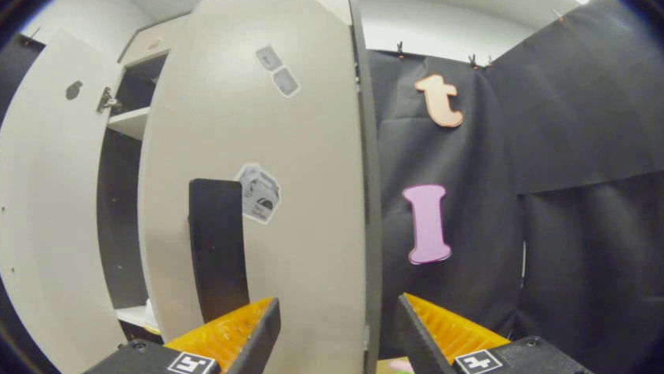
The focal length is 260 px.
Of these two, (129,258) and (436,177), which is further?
(436,177)

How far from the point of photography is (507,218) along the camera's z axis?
794 millimetres

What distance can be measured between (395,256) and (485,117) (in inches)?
29.63

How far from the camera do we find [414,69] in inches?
37.54

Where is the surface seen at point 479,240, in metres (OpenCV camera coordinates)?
(0.550, 0.213, 0.795)

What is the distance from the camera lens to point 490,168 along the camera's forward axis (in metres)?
0.840

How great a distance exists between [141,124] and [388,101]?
839mm

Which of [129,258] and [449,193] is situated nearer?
[129,258]

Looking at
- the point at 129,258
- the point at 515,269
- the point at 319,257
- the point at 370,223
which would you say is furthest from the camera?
the point at 515,269

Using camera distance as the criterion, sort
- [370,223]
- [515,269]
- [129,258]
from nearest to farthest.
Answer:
1. [370,223]
2. [129,258]
3. [515,269]

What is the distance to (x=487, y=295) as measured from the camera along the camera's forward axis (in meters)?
0.757

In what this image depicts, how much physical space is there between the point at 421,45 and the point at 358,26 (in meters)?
0.848

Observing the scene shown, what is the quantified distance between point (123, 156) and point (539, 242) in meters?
1.303

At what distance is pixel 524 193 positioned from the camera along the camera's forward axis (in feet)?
2.491

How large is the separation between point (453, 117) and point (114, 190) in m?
1.115

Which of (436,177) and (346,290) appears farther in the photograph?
(436,177)

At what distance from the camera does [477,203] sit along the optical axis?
0.819 meters

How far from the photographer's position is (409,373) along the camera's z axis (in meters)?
0.458

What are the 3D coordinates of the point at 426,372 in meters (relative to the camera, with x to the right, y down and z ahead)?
(0.042, 0.089, 0.074)

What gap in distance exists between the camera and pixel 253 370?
0.080 metres

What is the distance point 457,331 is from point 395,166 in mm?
793

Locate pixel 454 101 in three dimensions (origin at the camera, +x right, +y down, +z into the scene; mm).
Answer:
(507, -411, 906)

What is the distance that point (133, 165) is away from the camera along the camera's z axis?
448 mm
